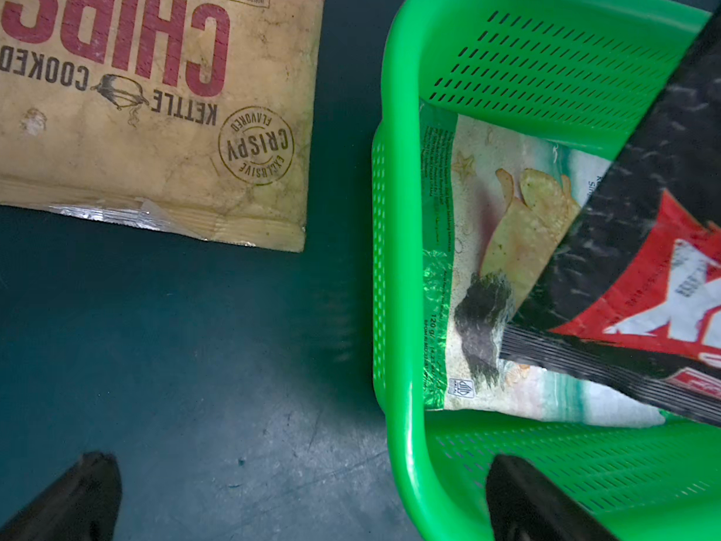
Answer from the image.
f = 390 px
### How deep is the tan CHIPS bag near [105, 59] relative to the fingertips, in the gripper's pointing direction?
16.7 centimetres.

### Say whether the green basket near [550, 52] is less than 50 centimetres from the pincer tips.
Yep.

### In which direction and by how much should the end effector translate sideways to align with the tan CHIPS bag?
Left by 10.5 centimetres.

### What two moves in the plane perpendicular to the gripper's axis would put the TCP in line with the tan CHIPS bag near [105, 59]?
Left by 10.5 centimetres, then up by 8.1 centimetres.

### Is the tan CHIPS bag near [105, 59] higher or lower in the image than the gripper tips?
Higher.

